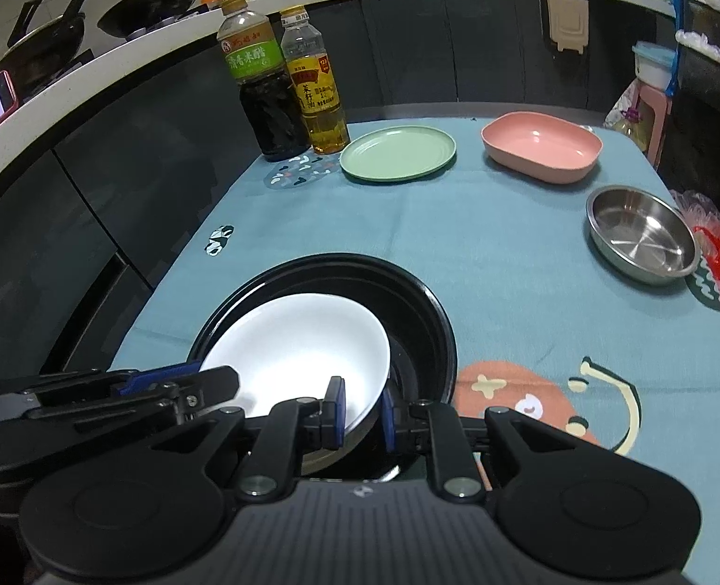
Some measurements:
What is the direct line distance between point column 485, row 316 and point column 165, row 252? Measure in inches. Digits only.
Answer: 19.2
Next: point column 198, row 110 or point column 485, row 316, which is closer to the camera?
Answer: point column 485, row 316
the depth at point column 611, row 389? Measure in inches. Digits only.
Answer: 7.2
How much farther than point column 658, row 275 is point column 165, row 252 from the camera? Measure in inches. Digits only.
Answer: 11.7
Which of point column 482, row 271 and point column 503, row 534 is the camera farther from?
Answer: point column 482, row 271
